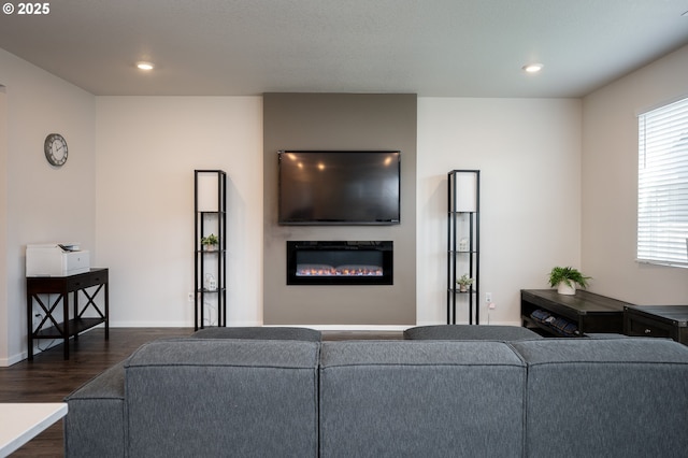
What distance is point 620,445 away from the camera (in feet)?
3.83

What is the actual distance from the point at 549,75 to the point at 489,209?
152cm

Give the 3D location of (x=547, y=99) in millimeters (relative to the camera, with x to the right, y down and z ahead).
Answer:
(2403, -1528, 4555)

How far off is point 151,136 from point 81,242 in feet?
4.66

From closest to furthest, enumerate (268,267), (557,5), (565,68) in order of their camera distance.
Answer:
(557,5), (565,68), (268,267)

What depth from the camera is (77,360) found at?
349 centimetres

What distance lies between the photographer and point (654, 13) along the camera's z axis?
2678mm

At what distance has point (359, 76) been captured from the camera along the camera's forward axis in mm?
3879

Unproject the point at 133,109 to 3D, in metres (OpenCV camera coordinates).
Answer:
(-2.46, -1.40, 4.51)

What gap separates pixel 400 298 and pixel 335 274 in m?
0.79

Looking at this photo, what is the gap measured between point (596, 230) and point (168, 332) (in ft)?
16.1

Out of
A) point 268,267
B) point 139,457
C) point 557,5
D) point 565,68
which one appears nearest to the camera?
point 139,457

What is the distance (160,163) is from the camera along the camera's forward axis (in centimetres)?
453

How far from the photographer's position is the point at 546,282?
15.1 ft

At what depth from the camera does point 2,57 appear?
331cm

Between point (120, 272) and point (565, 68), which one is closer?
point (565, 68)

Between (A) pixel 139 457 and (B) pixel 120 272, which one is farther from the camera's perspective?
(B) pixel 120 272

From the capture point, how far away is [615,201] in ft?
13.0

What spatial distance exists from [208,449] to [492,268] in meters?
4.09

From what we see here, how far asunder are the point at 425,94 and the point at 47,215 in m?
4.14

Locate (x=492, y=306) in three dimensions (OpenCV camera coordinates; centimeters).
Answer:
(175, 92, 454)

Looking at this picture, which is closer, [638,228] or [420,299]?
[638,228]

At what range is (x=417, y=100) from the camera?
454 centimetres
